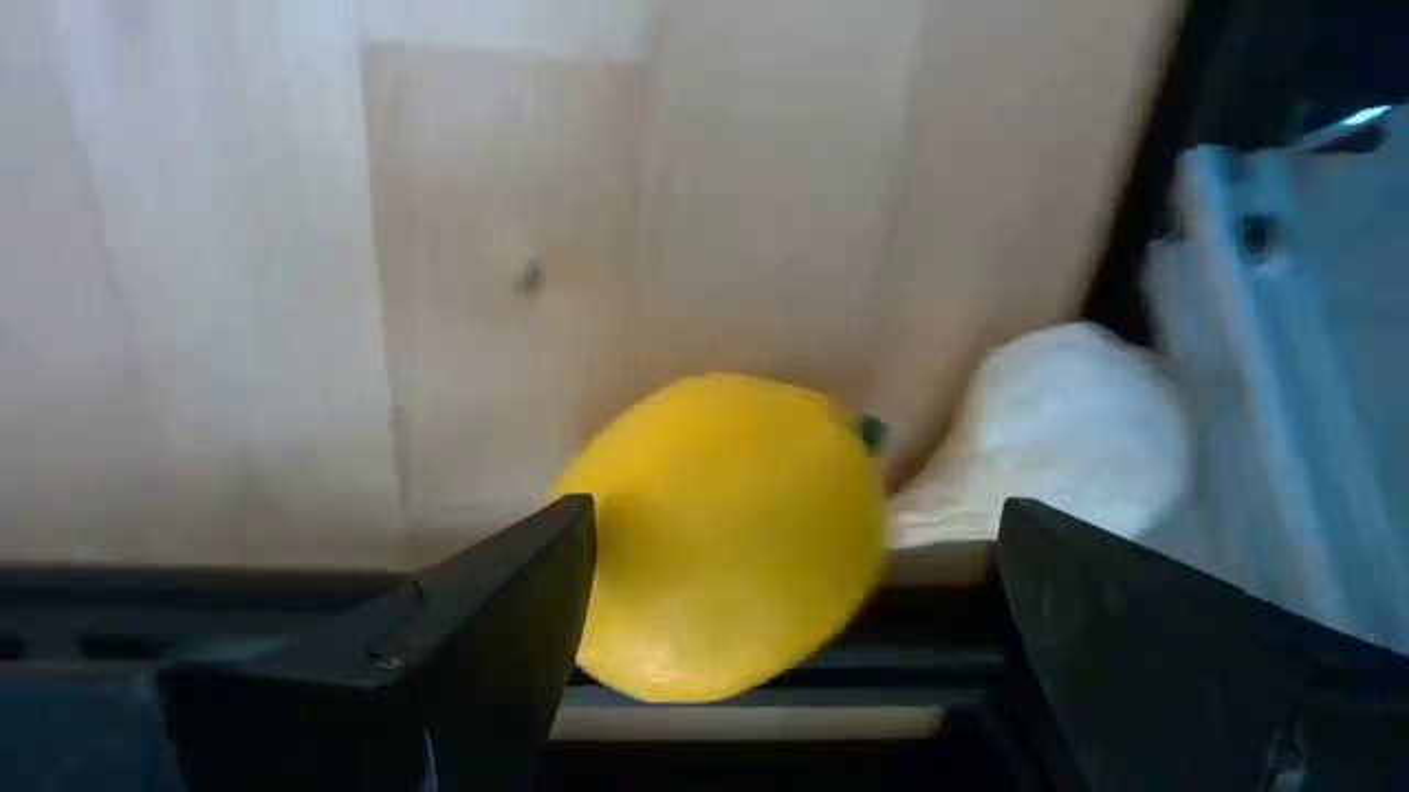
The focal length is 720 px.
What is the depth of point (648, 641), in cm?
11.7
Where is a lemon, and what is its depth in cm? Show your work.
Location: (727, 474)
Endpoints: (702, 378), (746, 687)
Span in the image = √((746 − 702)² + (687 − 378)²) = 312 px
Real span ≈ 5.5 cm
Depth = focal length × real span / span in the image = 720 × 5.5 / 312 = 12.7 cm
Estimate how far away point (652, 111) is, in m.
0.13
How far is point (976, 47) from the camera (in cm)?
12.6
